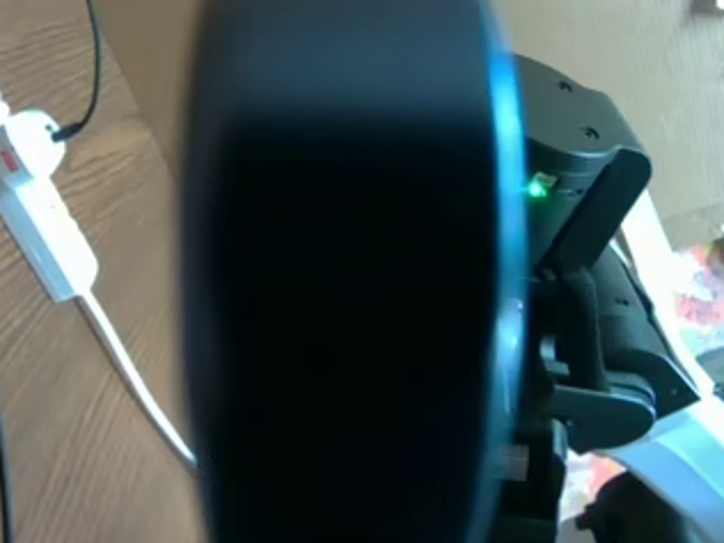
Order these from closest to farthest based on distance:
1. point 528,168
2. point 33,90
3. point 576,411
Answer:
point 528,168, point 576,411, point 33,90

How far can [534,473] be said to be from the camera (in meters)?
0.20

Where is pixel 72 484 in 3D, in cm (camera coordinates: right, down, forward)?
(-21.6, 15.9, 54.6)

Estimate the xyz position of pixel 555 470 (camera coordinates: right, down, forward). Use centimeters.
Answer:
(5.2, 5.4, 20.2)

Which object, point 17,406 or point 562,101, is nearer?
point 562,101

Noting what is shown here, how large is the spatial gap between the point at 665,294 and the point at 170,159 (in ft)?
2.38

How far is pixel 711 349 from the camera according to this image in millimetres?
1140

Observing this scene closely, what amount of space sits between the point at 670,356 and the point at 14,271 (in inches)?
18.70

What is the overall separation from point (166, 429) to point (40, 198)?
256mm

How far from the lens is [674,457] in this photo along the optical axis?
1.165 feet

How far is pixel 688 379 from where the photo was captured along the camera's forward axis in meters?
0.30

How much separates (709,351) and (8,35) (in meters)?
1.03

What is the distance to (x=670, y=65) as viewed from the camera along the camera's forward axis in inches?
37.46

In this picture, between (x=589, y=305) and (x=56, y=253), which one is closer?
(x=589, y=305)

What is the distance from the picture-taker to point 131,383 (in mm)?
678

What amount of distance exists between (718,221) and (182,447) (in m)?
0.78

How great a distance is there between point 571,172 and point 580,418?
0.10 metres

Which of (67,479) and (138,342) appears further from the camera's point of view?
(138,342)

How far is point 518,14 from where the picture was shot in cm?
92.1

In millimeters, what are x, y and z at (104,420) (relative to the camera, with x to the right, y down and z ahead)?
(-217, 125, 618)

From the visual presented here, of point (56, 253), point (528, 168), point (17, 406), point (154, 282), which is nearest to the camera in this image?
point (528, 168)

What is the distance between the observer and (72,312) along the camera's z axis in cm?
62.4

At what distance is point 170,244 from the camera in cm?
87.8
